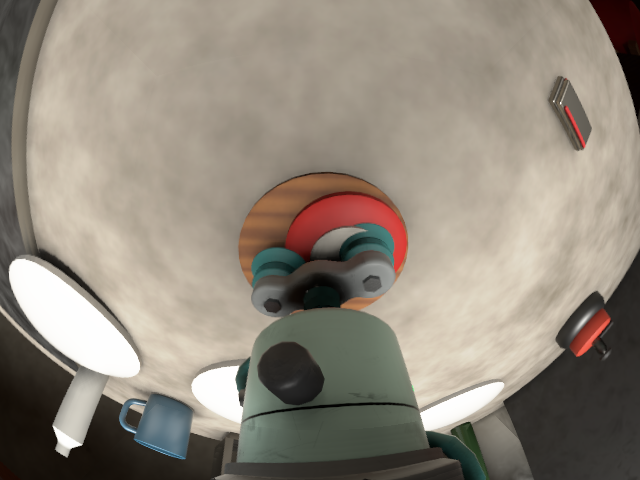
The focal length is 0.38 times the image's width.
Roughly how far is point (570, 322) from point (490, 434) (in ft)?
1.653

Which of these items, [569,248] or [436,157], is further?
[569,248]

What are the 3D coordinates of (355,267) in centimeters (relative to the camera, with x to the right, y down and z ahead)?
(1.5, 1.2, 10.2)

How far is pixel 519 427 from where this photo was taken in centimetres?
33.4

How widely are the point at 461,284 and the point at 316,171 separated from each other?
14.2 cm

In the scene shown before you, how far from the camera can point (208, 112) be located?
101 mm

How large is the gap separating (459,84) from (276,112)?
99 millimetres

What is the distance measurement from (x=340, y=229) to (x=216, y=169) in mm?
72

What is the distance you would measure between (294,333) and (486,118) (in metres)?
0.148

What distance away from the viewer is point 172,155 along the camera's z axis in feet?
0.362

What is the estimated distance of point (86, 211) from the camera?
120 millimetres

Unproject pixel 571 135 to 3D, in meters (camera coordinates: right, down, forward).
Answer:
(0.192, -0.080, 0.099)

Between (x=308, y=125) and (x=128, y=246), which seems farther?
(x=128, y=246)

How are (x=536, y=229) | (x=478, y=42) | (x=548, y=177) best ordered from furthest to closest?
(x=536, y=229), (x=548, y=177), (x=478, y=42)

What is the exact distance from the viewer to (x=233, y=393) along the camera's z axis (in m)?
0.213

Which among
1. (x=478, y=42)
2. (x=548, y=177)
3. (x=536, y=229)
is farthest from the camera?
(x=536, y=229)

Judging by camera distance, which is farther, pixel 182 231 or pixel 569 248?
pixel 569 248

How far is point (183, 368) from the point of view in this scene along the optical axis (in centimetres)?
21.8

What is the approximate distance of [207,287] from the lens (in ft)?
0.514

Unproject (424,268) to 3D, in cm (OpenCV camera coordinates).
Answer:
(7.3, 2.0, 15.7)

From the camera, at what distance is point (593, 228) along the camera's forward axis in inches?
5.94

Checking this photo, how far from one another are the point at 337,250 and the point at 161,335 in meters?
0.195

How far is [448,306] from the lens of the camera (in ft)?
0.590
